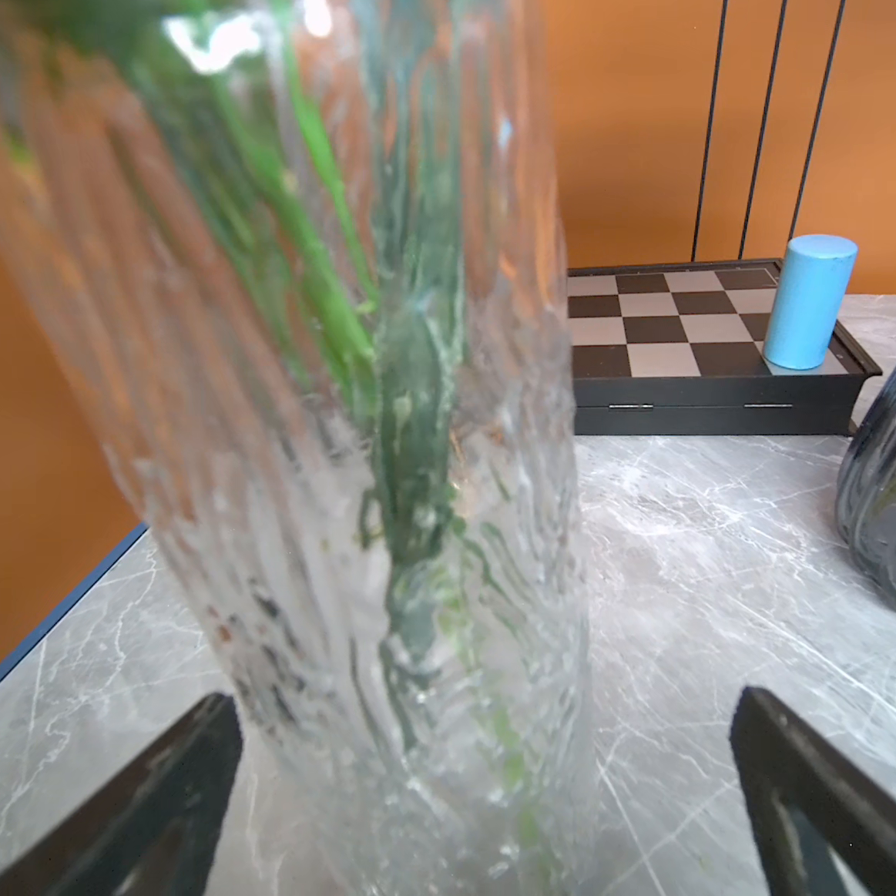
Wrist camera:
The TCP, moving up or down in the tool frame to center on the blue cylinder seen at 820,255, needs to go 0.045 m up.
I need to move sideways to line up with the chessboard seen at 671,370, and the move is 0.100 m right.
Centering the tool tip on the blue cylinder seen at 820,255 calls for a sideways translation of 0.155 m right.
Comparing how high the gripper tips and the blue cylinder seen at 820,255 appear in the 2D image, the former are lower.
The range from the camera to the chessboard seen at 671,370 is 0.284 m.
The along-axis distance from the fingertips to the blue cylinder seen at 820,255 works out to 0.187 m.
